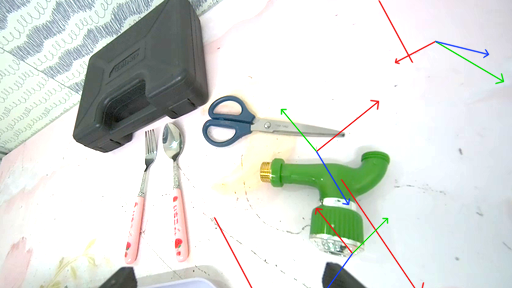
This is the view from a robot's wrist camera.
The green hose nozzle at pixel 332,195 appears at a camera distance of 16.9 cm.
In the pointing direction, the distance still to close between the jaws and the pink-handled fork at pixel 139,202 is 17.4 cm.
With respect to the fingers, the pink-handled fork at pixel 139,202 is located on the left.
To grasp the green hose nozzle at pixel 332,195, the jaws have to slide right.
